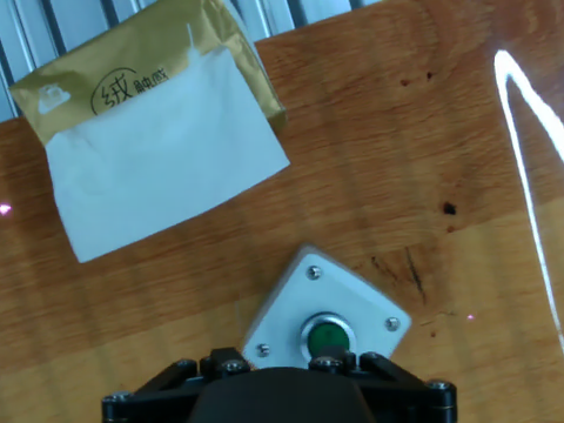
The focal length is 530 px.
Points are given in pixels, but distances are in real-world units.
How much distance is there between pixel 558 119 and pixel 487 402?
0.201m

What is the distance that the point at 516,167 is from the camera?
0.363 meters

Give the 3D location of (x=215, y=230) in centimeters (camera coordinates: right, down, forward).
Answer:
(-4.6, 1.3, 36.5)

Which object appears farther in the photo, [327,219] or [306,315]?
[327,219]

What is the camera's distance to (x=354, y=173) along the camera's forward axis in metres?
0.363

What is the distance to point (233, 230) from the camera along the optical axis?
0.365m

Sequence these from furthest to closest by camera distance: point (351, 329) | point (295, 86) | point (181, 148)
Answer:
point (295, 86)
point (181, 148)
point (351, 329)

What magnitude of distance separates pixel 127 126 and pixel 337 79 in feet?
0.472

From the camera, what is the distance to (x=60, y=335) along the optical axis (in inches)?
14.46

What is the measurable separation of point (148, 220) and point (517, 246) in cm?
24.7

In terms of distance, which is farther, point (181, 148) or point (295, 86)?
point (295, 86)

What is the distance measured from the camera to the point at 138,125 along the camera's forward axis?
11.97 inches

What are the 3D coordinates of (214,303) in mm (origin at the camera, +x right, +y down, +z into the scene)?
(-47, 64, 367)

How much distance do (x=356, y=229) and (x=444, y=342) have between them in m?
0.100

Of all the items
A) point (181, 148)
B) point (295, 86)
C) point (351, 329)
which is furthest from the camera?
point (295, 86)

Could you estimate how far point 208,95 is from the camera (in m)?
0.306

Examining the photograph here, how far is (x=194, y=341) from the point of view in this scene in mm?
368

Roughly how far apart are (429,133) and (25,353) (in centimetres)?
31.6

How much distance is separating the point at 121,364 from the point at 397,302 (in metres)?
0.197

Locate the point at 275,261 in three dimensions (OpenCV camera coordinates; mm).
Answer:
(-4, 35, 366)

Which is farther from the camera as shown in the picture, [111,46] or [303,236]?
[303,236]

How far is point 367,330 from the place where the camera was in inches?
11.54

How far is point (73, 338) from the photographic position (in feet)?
1.206
